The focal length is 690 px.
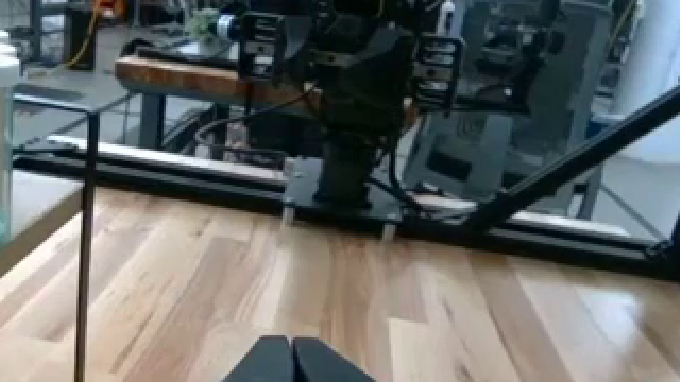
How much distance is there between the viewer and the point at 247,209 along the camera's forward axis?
75.2cm

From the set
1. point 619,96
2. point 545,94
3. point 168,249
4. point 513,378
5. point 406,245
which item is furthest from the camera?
point 619,96

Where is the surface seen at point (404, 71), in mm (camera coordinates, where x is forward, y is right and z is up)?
(662, 56, 109)

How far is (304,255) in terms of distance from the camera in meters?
0.654

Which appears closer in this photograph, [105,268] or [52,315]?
[52,315]

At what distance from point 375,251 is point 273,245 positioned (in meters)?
0.106

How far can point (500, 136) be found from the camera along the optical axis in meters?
2.132

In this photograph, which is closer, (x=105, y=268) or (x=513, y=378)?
(x=513, y=378)

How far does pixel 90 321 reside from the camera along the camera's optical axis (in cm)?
46.2

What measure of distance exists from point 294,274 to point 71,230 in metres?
0.211

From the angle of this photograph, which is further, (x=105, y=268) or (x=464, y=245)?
(x=464, y=245)

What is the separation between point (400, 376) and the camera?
47.4 centimetres

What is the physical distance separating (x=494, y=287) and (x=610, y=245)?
0.670 ft

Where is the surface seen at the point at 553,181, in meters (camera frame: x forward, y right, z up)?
(0.735, 0.211, 0.008)

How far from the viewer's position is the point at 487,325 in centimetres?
57.7

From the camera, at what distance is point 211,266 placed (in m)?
0.594

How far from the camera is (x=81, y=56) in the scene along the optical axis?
5.043 metres

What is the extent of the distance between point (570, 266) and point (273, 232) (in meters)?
0.313

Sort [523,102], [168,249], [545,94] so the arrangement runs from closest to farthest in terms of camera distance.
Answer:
[168,249], [523,102], [545,94]

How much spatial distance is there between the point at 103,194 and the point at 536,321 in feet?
1.479

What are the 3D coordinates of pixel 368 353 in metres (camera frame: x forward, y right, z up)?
(0.495, 0.019, -0.117)

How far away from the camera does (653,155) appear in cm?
417.2

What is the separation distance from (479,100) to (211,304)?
4.671 ft
